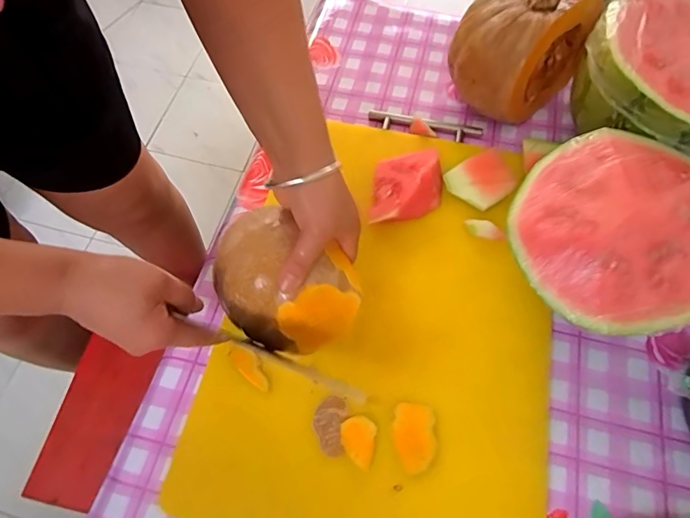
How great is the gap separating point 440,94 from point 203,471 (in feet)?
1.793

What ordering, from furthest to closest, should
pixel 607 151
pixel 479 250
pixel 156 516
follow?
pixel 479 250 > pixel 607 151 > pixel 156 516

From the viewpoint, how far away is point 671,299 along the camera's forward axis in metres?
0.399

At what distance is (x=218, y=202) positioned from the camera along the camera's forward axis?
121.0 centimetres

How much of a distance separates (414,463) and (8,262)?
367 mm

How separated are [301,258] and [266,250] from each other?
0.120 feet

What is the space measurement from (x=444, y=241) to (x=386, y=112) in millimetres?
205

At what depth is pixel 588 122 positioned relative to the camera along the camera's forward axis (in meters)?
0.514

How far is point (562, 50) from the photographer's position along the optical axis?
554mm

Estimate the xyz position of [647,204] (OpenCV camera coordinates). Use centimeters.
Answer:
(27.0, -4.9, 41.3)

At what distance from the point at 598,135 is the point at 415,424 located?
0.336 m

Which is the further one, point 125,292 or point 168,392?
point 168,392

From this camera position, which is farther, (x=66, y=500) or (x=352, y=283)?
(x=66, y=500)

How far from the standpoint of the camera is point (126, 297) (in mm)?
338

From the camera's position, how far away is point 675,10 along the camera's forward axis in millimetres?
503

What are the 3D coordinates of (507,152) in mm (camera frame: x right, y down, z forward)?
(201, -133, 565)

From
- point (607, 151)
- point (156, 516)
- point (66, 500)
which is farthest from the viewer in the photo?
point (66, 500)

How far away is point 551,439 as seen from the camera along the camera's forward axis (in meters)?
0.433

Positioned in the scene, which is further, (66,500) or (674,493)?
(66,500)

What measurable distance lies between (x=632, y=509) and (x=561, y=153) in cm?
33.9

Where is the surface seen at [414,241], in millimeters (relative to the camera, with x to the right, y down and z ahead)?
(81, -20, 535)

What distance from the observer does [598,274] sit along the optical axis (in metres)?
0.409

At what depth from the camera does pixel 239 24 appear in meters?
0.331
